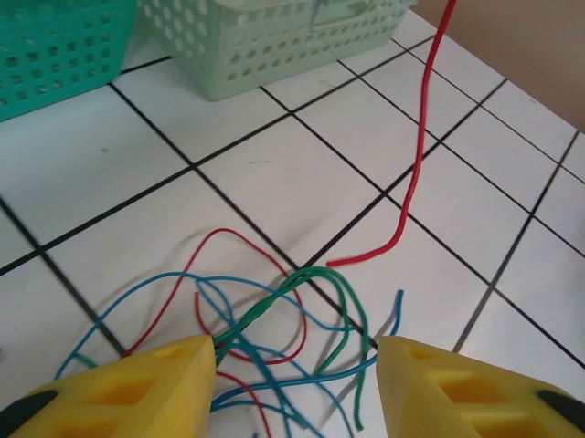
1. Quick one: depth of point (547, 381) (millimetres)? Format: JSON
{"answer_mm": 225}
2. How much distance separates the camera from point (122, 34) (millimetres)? Format: JSON
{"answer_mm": 224}
3. How far back from the lens is point (287, 318) (millimetres)? Format: JSON
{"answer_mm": 203}
